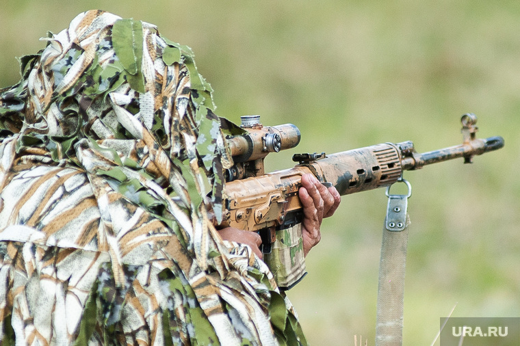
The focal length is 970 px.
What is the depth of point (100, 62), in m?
0.862
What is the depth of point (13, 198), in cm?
83.6
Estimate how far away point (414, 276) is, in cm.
184.5
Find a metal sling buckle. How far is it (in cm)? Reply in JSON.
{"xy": [397, 208], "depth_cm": 134.6}
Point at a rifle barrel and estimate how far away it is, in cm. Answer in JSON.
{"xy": [453, 152], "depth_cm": 144.3}
